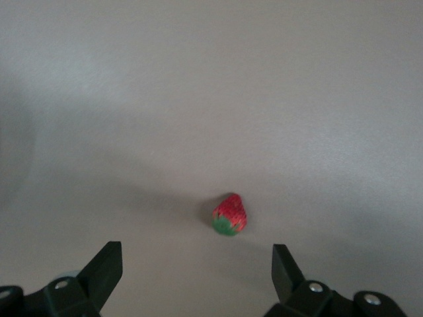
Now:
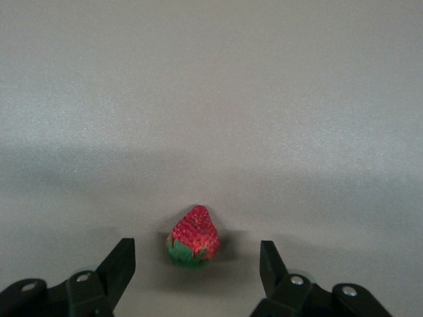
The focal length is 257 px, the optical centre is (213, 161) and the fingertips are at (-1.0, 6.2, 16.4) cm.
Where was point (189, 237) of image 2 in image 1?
[230, 214]
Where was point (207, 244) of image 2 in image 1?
[240, 221]
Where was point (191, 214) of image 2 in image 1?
[231, 200]
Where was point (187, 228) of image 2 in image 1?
[229, 208]
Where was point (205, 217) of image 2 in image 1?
[240, 203]
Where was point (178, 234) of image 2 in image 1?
[223, 211]
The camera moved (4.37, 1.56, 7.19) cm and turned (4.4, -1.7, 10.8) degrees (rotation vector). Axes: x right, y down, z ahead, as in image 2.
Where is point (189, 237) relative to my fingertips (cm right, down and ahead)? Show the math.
Match in image 1: (230, 214)
Lens distortion: small
With the camera's turn undone = (230, 214) rotated by (-4.4, 1.7, -10.8) degrees = (250, 230)
Disparity in x = 250 - 189 = 61 px
Pixels from centre = 250 - 213 = 37 px
Depth = (focal length × move right - pixels from centre × move ahead) / disparity = (257 × 4.37 - 37 × 7.19) / 61 = (1123.09 - 266.03) / 61 = 857.06 / 61 = 14.1 cm
Right of the camera = (x - centre x) × depth / focal length = (189 - 213) × 14.1 / 257 = -1.3 cm
Down from the camera = (y - centre y) × depth / focal length = (237 - 161) × 14.1 / 257 = 4.2 cm
Offset = (right, down, depth) - fingertips = (-1.3, 4.2, 14.1) - (-1.0, 6.2, 16.4) = (-0.3, -2.0, -2.3) cm
Between the fingers? no
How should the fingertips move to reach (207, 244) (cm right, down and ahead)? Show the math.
Match in image 1: (240, 221)
Lens distortion: small
With the camera's turn undone = (240, 221) rotated by (-4.4, 1.7, -10.8) degrees = (261, 235)
Disparity in x = 261 - 207 = 54 px
Pixels from centre = 261 - 213 = 48 px
Depth = (focal length × move right - pixels from centre × move ahead) / disparity = (257 × 4.37 - 48 × 7.19) / 54 = (1123.09 - 345.12) / 54 = 777.97 / 54 = 14.4 cm
Right of the camera = (x - centre x) × depth / focal length = (207 - 213) × 14.4 / 257 = -0.3 cm
Down from the camera = (y - centre y) × depth / focal length = (244 - 161) × 14.4 / 257 = 4.7 cm
Offset = (right, down, depth) - fingertips = (-0.3, 4.7, 14.4) - (-1.0, 6.2, 16.4) = (0.7, -1.5, -2.0) cm
Between the fingers? maybe
